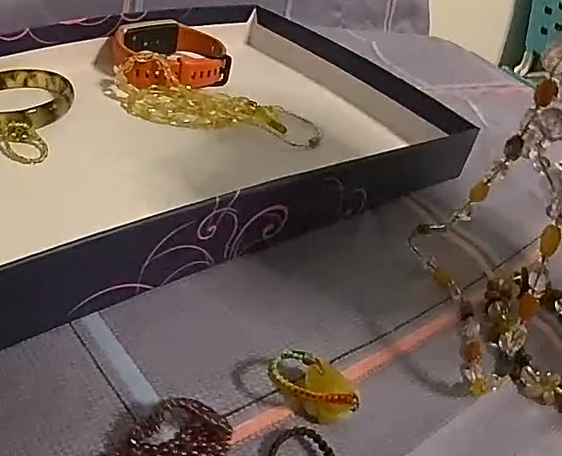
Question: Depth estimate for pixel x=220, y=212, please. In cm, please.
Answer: Approx. 16.7 centimeters

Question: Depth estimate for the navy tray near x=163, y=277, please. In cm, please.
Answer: Approx. 16.7 centimeters

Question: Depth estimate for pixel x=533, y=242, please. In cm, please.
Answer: Approx. 26.4 centimeters

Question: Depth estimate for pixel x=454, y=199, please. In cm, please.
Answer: Approx. 27.2 centimeters

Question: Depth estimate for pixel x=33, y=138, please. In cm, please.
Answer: Approx. 21.9 centimeters

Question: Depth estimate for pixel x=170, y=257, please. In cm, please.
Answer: Approx. 16.3 centimeters

